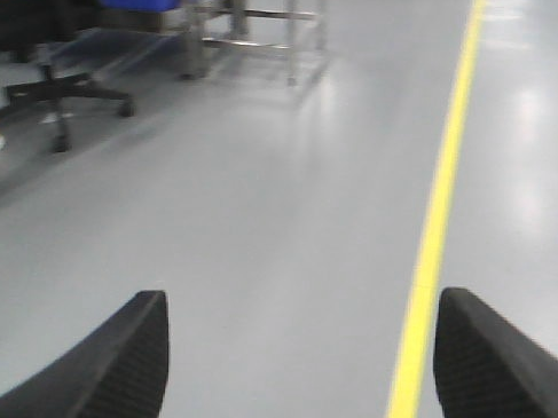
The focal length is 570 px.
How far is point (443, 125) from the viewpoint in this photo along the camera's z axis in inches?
95.00

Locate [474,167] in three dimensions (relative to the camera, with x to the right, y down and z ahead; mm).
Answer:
(736, -155, 2111)

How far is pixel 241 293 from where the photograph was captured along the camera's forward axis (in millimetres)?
1601

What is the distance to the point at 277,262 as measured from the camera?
1704 mm

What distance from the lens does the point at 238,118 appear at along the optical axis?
253.3cm

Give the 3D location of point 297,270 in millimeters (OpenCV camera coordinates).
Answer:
(53, 182, 1671)

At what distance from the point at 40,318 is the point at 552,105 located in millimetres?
2251

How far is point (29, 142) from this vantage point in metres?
2.41

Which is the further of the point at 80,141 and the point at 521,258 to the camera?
the point at 80,141

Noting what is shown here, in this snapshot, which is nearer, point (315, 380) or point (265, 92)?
point (315, 380)

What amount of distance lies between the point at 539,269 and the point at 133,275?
117.8 cm

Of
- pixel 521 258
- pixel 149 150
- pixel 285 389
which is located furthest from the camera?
pixel 149 150

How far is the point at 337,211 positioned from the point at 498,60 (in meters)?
1.72

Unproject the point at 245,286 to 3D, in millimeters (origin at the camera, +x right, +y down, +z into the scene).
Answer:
(-94, 221, 1621)

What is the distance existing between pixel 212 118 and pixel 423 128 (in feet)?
3.04

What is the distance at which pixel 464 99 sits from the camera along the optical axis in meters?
2.63

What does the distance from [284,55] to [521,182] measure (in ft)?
5.47

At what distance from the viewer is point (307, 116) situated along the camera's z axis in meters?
2.53

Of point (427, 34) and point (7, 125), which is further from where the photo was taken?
point (427, 34)

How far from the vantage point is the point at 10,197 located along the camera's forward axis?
6.764 feet

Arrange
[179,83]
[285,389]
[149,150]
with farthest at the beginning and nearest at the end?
[179,83]
[149,150]
[285,389]

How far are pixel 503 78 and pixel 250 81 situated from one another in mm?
1284

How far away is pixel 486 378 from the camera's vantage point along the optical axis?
93mm
